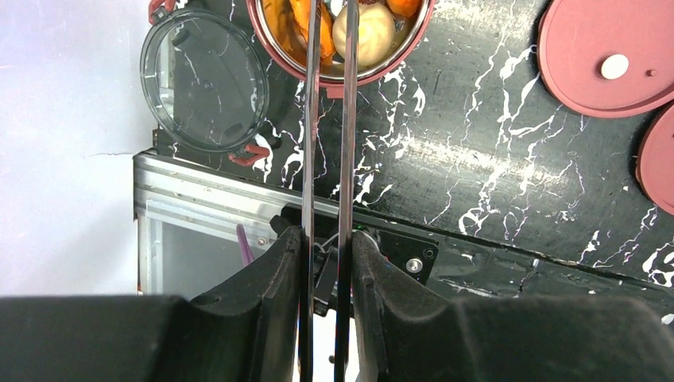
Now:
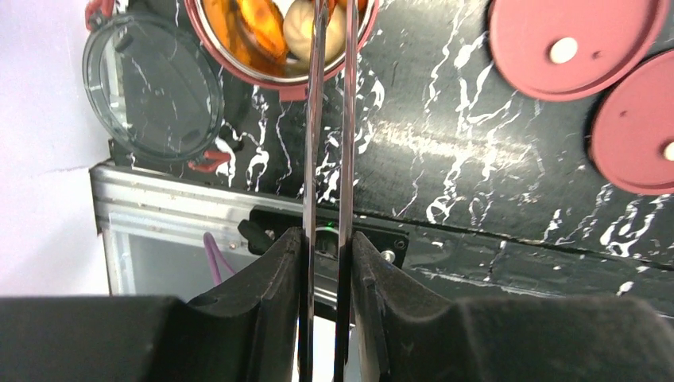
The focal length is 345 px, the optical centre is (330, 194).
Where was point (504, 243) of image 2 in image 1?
[537, 261]
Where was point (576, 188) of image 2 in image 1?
[619, 209]
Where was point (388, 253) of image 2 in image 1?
[416, 261]
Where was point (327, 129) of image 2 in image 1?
[365, 132]
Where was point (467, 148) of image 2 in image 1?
[506, 160]
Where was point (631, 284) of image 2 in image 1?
[672, 316]
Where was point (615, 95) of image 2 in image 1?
[667, 115]
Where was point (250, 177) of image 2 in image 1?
[285, 175]
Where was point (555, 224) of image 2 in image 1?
[592, 246]
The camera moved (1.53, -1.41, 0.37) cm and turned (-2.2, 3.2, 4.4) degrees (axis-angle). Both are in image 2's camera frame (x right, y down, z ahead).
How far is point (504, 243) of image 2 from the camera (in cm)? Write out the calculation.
Match in image 1: (537, 261)
Lens distortion: small
With the camera's turn undone = (537, 261) rotated by (2.2, -3.2, -4.4) degrees = (514, 231)
Parallax in y = 231 - 243 = -12 px
Pixels from centre = 231 - 194 = 37 px
Depth = (focal length * move down - pixels from centre * move ahead) / parallax = (345 * (-1.41) - 37 * 0.37) / (-12) = (-486.45 - 13.69) / (-12) = -500.14 / (-12) = 41.7 cm
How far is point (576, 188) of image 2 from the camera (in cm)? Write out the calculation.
Match in image 1: (619, 209)
Lens distortion: small
With the camera's turn undone = (619, 209) rotated by (2.2, -3.2, -4.4) degrees = (588, 175)
Parallax in y = 175 - 188 = -13 px
Pixels from centre = 175 - 194 = -19 px
Depth = (focal length * move down - pixels from centre * move ahead) / parallax = (345 * (-1.41) - (-19) * 0.37) / (-13) = (-486.45 - (-7.03)) / (-13) = -479.42 / (-13) = 36.9 cm
